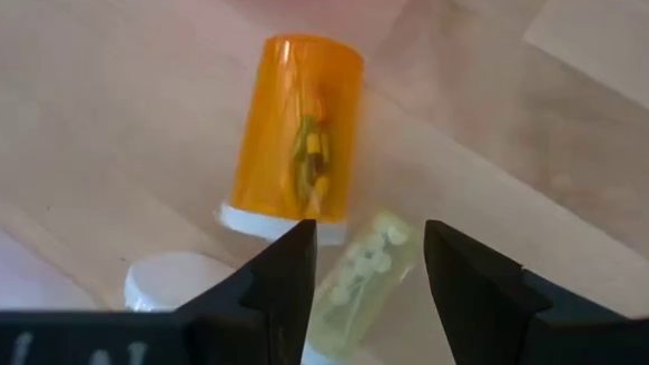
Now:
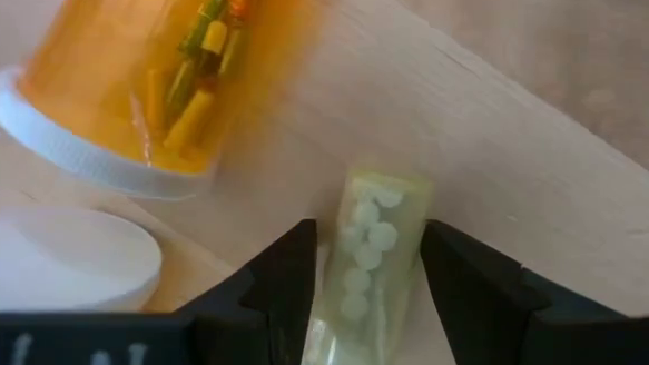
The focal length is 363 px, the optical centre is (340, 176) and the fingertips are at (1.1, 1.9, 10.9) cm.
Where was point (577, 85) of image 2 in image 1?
[546, 172]
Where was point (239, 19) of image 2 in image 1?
[321, 125]
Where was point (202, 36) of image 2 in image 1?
[305, 145]
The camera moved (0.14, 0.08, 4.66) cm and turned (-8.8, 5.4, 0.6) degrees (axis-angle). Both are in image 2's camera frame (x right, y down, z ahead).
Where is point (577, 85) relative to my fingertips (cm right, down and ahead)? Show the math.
Same point in image 1: (546, 172)
Lens distortion: small
With the camera's turn undone = (546, 172) rotated by (8.8, -5.4, -0.6) degrees = (505, 115)
Parallax in x = 505 − 577 = -72 px
Pixels from centre = 505 − 340 = 165 px
Depth = (focal length × move right − pixels from centre × move ahead) / parallax = (363 × 0.14 − 165 × 4.66) / (-72) = (50.82 − 768.9) / (-72) = -718.08 / (-72) = 10.0 cm
Right of the camera = (x − centre x) × depth / focal length = (577 − 340) × 10.0 / 363 = 6.5 cm
Down from the camera = (y − centre y) × depth / focal length = (85 − 176) × 10.0 / 363 = -2.5 cm
From the fingertips = (right, down, depth) − fingertips = (6.5, -2.5, 10.0) − (1.1, 1.9, 10.9) = (5.4, -4.4, -0.9) cm
Between the fingers? no
